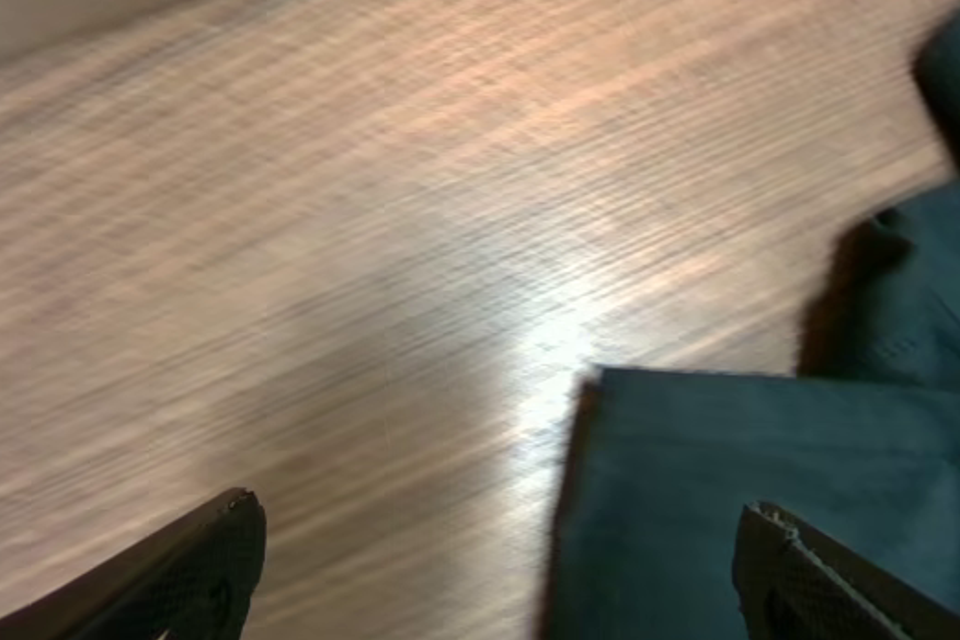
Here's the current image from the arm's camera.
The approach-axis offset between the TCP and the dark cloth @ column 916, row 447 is 0.055 meters.
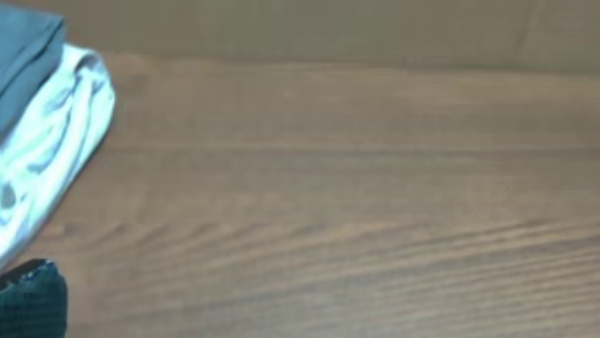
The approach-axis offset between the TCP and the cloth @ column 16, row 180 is 0.250 meters.
